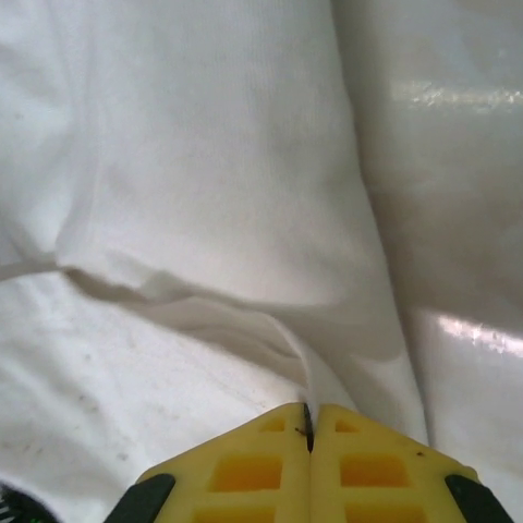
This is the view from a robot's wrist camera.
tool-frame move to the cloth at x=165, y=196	Left 0.039 metres, up 0.039 metres, forward 0.043 metres
